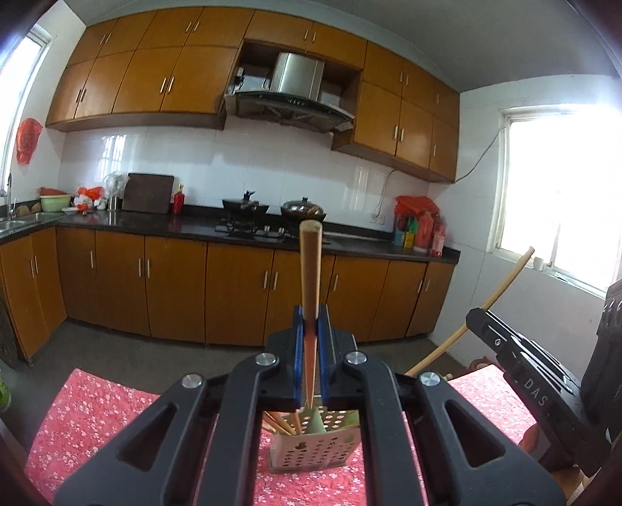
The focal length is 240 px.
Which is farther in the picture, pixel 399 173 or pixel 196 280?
pixel 399 173

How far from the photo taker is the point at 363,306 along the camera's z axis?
1635 millimetres

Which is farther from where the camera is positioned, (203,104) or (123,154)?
(123,154)

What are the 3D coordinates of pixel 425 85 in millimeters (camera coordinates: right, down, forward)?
(1028, -1501, 1541)

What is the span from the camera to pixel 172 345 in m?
1.32

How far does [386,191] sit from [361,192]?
273 mm

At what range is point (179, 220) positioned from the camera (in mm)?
1425

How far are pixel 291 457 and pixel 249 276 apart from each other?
1158mm

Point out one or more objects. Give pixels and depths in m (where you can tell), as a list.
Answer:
- white wall tiles (241, 164): 1.694 m
- window (560, 187)

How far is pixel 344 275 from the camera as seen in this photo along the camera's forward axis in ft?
4.98

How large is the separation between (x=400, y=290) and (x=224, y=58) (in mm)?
2087

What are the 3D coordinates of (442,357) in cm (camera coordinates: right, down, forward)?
(115.1, 89.2, 170.8)

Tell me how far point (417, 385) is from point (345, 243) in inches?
66.15

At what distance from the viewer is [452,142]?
69.24 inches

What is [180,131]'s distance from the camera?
148.3 centimetres

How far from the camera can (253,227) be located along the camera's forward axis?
148.3 cm

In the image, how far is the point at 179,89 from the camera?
1089mm

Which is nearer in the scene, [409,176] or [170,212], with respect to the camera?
[170,212]
